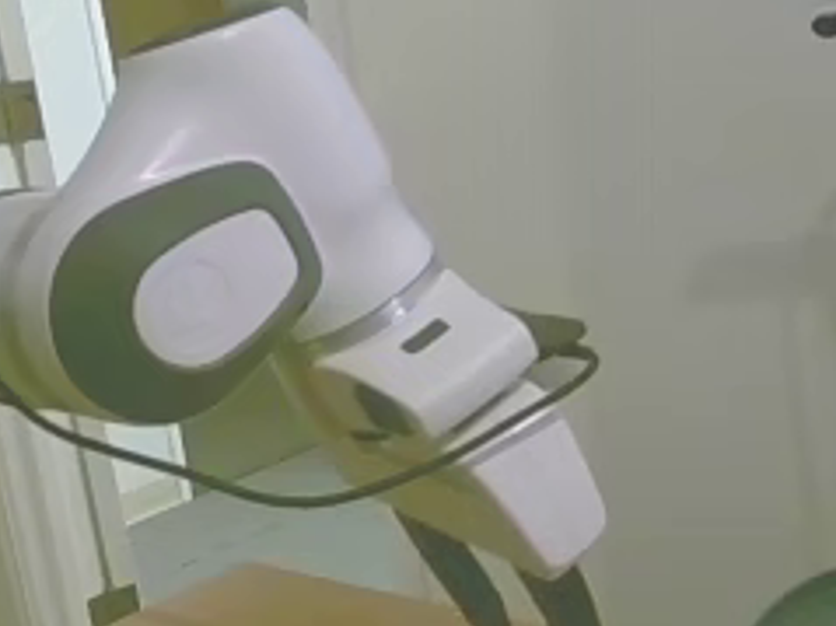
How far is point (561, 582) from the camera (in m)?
0.62
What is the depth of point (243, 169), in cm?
51.8
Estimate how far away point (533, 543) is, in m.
0.56
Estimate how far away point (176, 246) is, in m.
0.49
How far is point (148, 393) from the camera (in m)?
0.50
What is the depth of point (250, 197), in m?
0.51
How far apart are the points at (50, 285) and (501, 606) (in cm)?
32.7
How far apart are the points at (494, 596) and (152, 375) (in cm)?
28.3
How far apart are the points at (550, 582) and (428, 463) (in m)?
0.08
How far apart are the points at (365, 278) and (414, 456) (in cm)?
9.5
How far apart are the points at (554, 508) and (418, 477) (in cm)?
8.7
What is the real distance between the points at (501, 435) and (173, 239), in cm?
15.1
